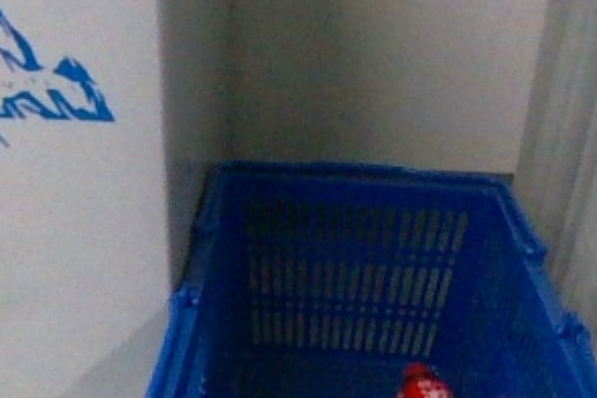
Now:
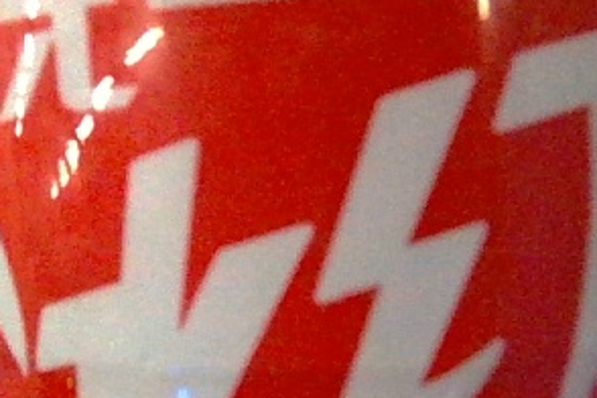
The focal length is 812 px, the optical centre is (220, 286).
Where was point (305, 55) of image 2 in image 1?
out of view
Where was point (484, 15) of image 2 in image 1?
out of view
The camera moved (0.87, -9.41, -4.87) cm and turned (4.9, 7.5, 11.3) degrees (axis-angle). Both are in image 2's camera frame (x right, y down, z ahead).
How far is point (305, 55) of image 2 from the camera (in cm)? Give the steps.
Same point in image 1: out of view, so can't triangulate
Depth by eye ≈ 5.8 cm
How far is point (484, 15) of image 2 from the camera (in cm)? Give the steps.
Same point in image 1: out of view, so can't triangulate
Depth by eye ≈ 5.8 cm
